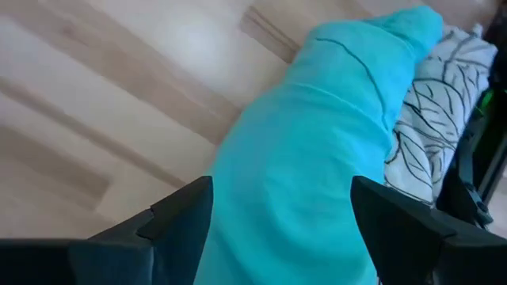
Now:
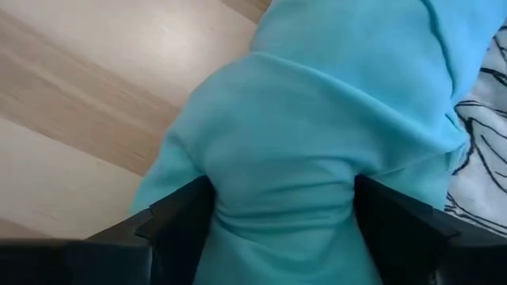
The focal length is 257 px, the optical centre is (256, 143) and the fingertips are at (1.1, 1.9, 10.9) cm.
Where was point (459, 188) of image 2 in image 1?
[390, 172]
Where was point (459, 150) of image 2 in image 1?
[391, 149]
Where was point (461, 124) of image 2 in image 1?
[393, 134]
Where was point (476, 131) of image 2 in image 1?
[401, 139]
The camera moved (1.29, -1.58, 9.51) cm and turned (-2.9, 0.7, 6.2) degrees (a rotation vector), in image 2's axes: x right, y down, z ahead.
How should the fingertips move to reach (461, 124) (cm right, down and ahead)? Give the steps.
Match in image 1: (393, 134)
Lens distortion: small
With the camera's turn undone = (393, 134) rotated by (2.9, -0.7, -6.2) degrees = (387, 106)
Shift in x = 387 - 461 = -74 px
Pixels from centre = 387 - 256 = 131 px
Depth = (focal length × move right - pixels from centre × move ahead) / shift = (257 × 1.29 - 131 × 9.51) / (-74) = (331.53 - 1245.81) / (-74) = -914.28 / (-74) = 12.4 cm
Right of the camera = (x - centre x) × depth / focal length = (461 - 256) × 12.4 / 257 = 9.9 cm
Down from the camera = (y - centre y) × depth / focal length = (124 - 143) × 12.4 / 257 = -0.9 cm
Offset = (right, down, depth) - fingertips = (9.9, -0.9, 12.4) - (1.1, 1.9, 10.9) = (8.8, -2.8, 1.5) cm
Between the fingers? no
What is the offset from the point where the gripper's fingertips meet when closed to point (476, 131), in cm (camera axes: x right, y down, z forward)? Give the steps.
Match in image 1: (401, 139)
Lens distortion: small
With the camera's turn undone = (401, 139) rotated by (2.9, -0.7, -6.2) degrees = (395, 111)
Shift in x = 395 - 476 = -81 px
Pixels from centre = 395 - 256 = 139 px
Depth = (focal length × move right - pixels from centre × move ahead) / shift = (257 × 1.29 - 139 × 9.51) / (-81) = (331.53 - 1321.89) / (-81) = -990.36 / (-81) = 12.2 cm
Right of the camera ≈ 10.6 cm
Down from the camera ≈ -0.6 cm
Offset = (right, down, depth) - fingertips = (10.6, -0.6, 12.2) - (1.1, 1.9, 10.9) = (9.5, -2.5, 1.3) cm
Between the fingers? no
